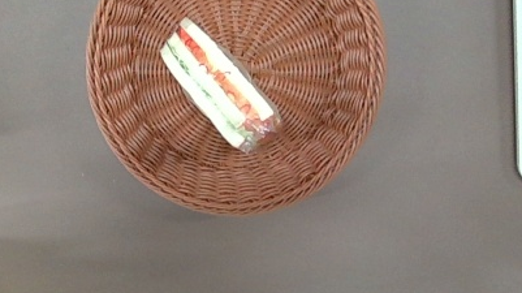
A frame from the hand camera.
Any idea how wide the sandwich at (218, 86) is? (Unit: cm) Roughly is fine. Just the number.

5

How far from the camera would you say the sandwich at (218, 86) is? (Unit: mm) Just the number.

457

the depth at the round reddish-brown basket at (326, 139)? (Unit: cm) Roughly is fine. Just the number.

54

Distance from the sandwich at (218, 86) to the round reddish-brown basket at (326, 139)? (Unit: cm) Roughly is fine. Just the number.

15

